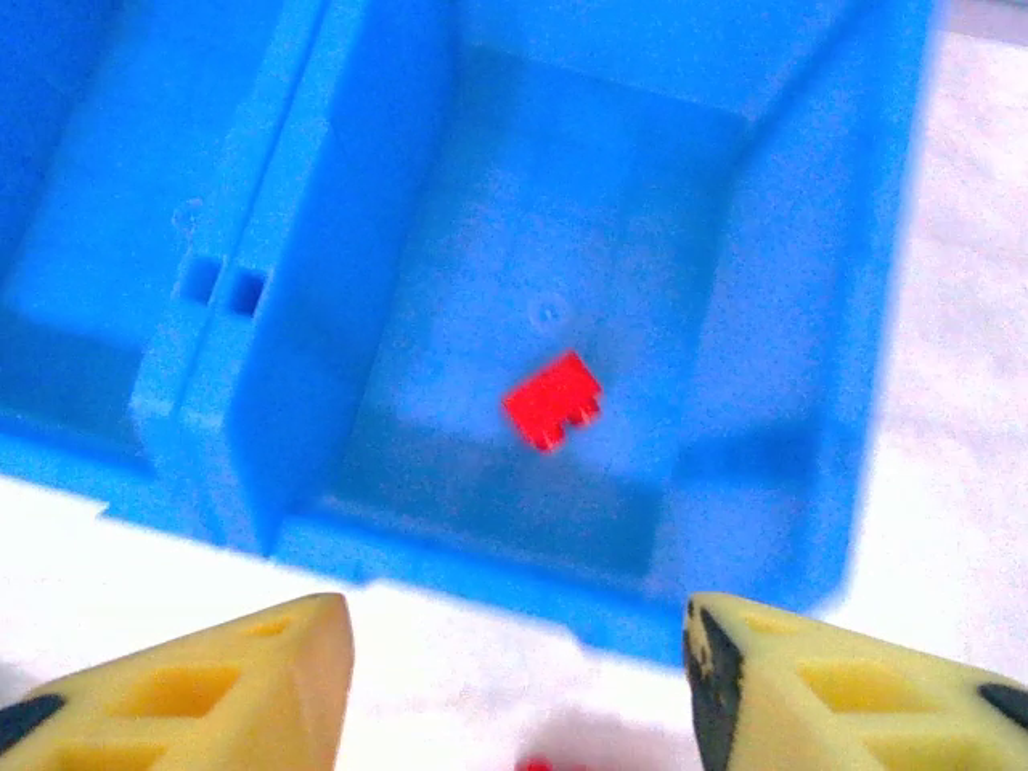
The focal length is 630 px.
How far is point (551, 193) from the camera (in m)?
0.27
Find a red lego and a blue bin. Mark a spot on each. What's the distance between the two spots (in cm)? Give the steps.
Red lego: at (550, 399), depth ≈ 22.4 cm
Blue bin: at (241, 402), depth ≈ 14.4 cm
Gap in the image plane ≈ 7.6 cm
Depth gap = 22.4 - 14.4 = 8.0 cm
Distance = √(gap in the image plane² + depth gap²) = √(7.6² + 8.0²) = 11.0 cm
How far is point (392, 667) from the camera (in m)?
0.24
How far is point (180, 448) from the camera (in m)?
0.15
